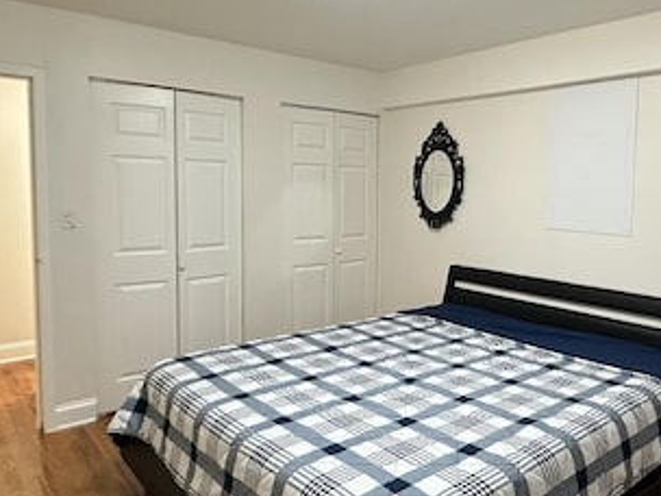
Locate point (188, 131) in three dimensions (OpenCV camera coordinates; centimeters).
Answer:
(-88, -78, 406)

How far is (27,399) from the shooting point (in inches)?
172

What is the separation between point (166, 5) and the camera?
333 centimetres

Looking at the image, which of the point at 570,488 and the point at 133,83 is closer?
the point at 570,488

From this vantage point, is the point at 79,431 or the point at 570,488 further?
the point at 79,431

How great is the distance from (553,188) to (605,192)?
1.28 ft

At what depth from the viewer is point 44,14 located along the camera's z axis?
11.7 feet

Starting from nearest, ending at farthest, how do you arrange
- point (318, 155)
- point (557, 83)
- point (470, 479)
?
point (470, 479)
point (557, 83)
point (318, 155)

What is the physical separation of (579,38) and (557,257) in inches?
53.9

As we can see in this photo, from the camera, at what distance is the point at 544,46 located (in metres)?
3.30

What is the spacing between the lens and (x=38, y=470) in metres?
3.27

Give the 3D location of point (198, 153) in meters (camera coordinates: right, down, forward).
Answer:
(-0.83, -0.65, 4.11)

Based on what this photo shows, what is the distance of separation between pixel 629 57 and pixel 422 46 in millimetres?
1457

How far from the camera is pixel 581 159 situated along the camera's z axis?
126 inches

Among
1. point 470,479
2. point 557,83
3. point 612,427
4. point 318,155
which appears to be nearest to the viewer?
point 470,479

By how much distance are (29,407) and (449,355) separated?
9.22 ft

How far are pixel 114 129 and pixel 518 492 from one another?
321 cm

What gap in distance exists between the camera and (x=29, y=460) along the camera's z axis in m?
3.40

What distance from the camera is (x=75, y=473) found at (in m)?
3.22

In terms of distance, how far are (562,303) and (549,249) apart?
372mm

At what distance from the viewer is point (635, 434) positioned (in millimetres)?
2055

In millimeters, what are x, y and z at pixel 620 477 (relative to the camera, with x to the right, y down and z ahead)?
(1092, 871, 1968)

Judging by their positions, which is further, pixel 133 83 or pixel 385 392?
pixel 133 83
